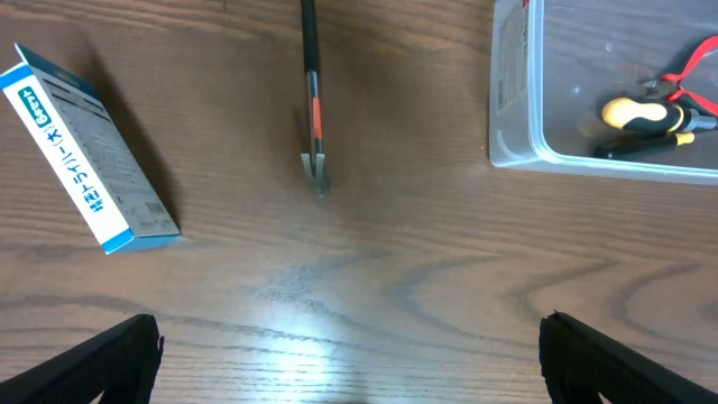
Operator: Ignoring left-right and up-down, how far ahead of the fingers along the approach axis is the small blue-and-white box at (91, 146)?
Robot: Still 165mm.
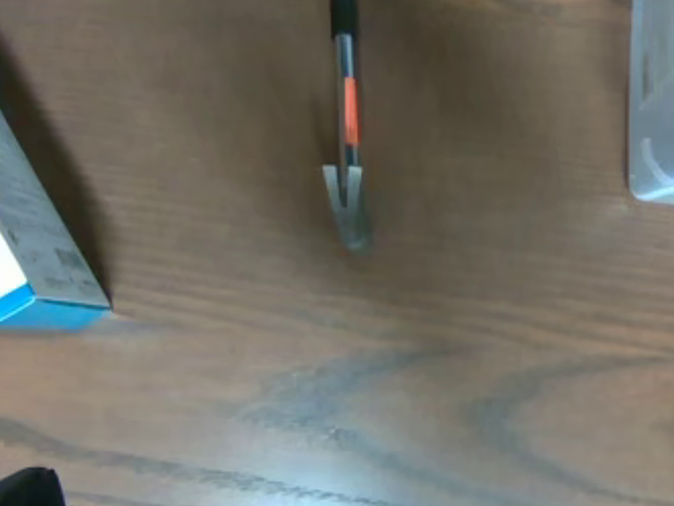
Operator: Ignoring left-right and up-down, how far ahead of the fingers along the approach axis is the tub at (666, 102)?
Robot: Still 212mm.
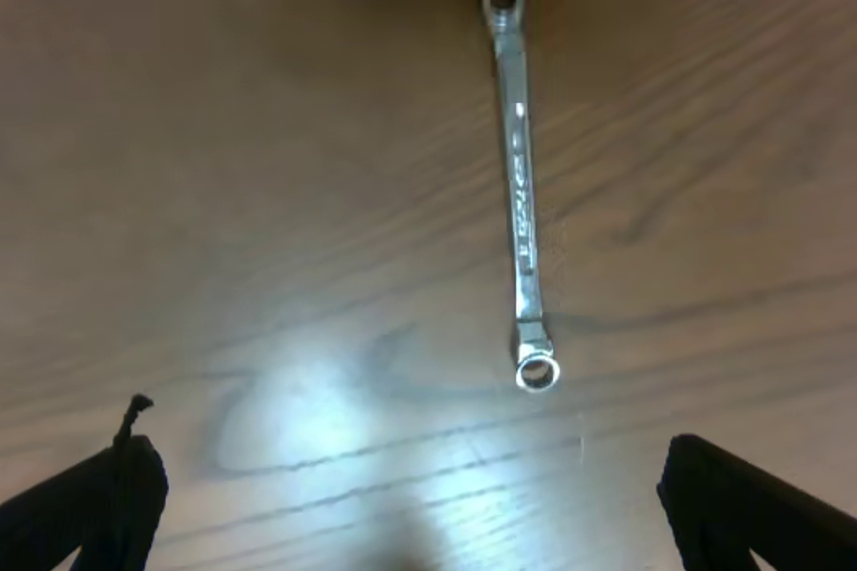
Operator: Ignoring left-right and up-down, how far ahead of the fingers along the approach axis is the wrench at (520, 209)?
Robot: Still 137mm.
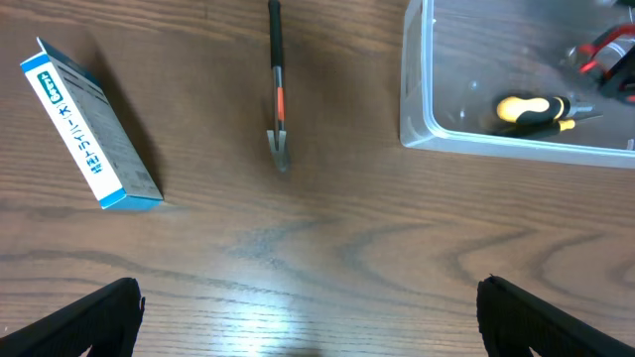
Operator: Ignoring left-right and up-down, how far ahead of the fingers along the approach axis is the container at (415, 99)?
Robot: Still 219mm.
